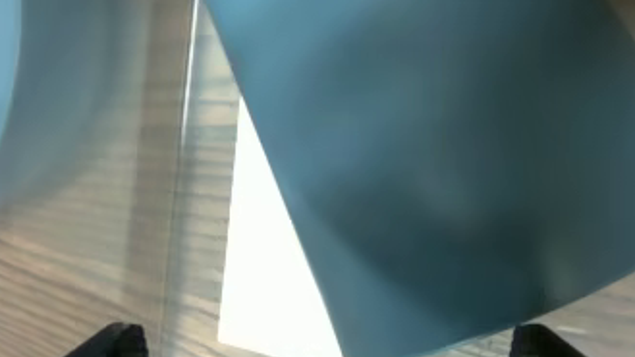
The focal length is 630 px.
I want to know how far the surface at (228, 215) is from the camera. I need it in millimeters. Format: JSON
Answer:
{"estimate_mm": 229}
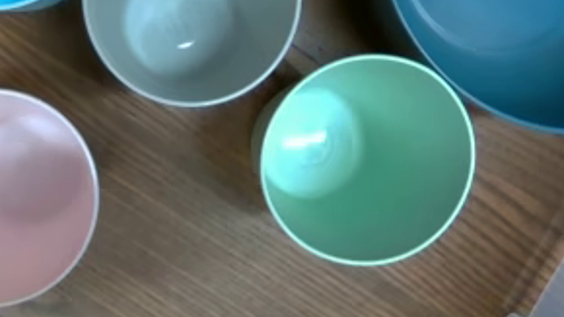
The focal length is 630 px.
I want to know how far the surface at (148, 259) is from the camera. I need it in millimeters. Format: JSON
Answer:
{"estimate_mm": 305}
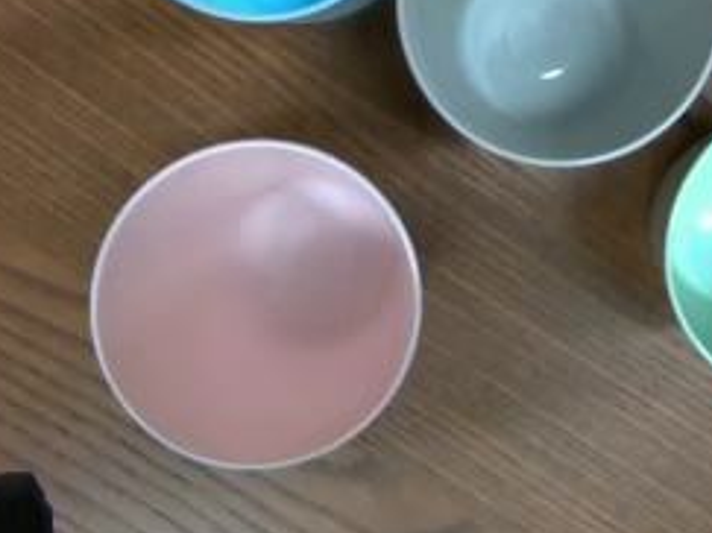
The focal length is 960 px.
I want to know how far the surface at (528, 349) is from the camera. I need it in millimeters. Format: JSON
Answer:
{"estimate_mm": 306}
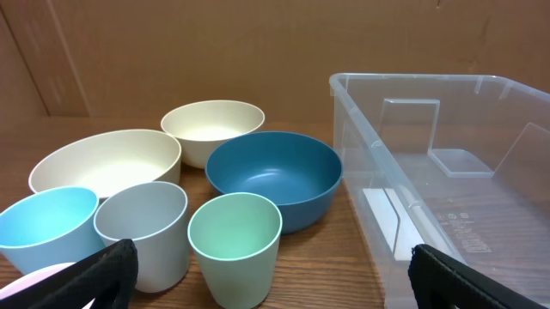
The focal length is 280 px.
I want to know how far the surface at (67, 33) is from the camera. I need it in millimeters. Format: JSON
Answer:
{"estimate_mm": 560}
